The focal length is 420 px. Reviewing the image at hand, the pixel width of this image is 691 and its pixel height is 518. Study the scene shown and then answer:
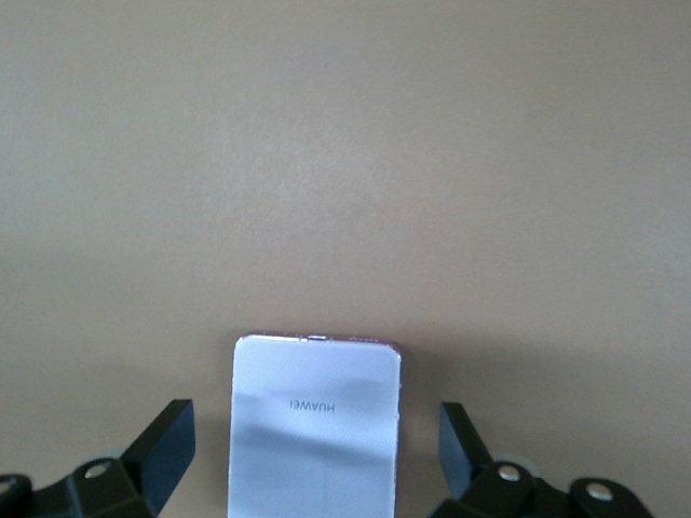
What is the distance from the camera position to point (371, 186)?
19.8 centimetres

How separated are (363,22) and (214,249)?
0.131m

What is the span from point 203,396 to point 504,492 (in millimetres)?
149

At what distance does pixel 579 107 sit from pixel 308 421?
189mm

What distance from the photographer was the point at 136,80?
20.6 cm

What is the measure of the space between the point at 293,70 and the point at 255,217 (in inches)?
2.89

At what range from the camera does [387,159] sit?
0.198 meters

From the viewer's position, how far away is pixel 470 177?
7.70 inches

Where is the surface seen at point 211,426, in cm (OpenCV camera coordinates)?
(-6.6, 8.0, 20.0)

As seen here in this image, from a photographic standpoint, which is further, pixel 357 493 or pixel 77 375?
pixel 77 375

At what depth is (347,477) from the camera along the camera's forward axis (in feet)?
0.592

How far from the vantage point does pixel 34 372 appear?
206 mm

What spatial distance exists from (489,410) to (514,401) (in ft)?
0.040

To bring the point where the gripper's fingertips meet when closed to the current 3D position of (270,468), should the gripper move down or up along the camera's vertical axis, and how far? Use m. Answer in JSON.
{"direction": "down", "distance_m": 0.032}

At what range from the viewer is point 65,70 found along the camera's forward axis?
208 millimetres

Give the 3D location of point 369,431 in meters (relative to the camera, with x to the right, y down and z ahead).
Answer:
(0.009, 0.074, 0.180)

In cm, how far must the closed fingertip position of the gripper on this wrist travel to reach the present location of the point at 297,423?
2.5

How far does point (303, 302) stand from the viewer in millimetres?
199

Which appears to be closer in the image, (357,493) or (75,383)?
(357,493)

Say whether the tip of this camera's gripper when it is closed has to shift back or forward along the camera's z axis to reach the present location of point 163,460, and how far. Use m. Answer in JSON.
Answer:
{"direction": "back", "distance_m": 0.039}

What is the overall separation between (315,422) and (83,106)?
191 mm

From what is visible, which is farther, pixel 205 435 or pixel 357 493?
pixel 205 435

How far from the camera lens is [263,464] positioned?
183 mm

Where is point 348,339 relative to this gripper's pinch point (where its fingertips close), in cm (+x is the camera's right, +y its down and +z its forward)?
(1.1, -2.4, 2.6)

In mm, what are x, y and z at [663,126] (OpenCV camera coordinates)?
(145, -62, 191)
